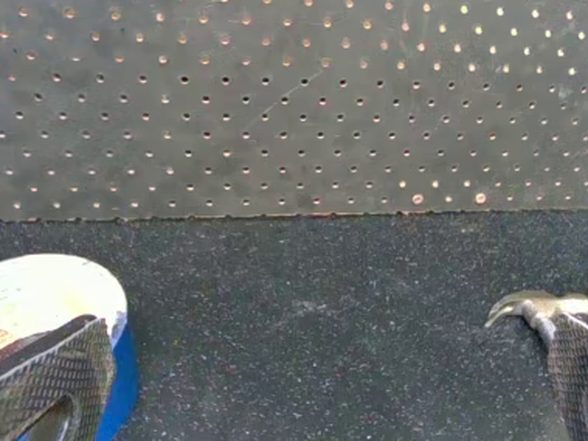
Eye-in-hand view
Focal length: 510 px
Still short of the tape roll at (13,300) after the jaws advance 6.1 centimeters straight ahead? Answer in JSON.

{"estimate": true}

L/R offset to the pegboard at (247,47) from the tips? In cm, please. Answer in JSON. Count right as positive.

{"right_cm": -5.8}

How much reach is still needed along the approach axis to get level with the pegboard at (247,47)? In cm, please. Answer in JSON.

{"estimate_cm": 24.2}

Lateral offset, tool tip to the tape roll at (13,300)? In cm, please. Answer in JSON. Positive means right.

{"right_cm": -16.3}

